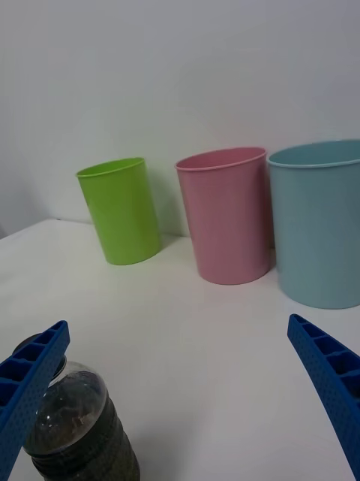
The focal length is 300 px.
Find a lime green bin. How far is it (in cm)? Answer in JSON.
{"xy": [120, 204], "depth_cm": 64.0}
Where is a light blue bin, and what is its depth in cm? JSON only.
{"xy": [316, 201], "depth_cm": 37.8}
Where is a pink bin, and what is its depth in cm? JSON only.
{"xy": [225, 204], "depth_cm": 48.1}
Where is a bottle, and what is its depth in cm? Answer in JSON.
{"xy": [76, 425], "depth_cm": 20.7}
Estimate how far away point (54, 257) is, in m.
0.833
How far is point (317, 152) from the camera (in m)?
0.483
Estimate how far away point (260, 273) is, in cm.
55.2
